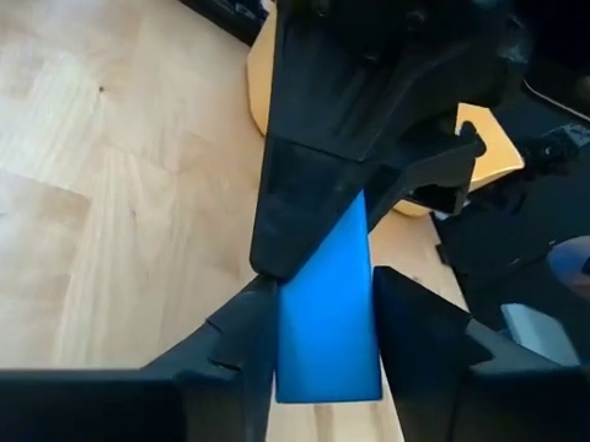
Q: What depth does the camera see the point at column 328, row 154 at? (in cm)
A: 10.1 centimeters
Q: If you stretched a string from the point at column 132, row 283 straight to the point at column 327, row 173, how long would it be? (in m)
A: 0.138 meters
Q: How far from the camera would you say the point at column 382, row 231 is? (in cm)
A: 39.7 centimeters
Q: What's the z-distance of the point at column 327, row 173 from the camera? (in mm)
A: 101 millimeters
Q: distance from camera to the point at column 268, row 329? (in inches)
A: 3.2 inches
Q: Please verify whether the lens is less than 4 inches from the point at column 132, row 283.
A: no
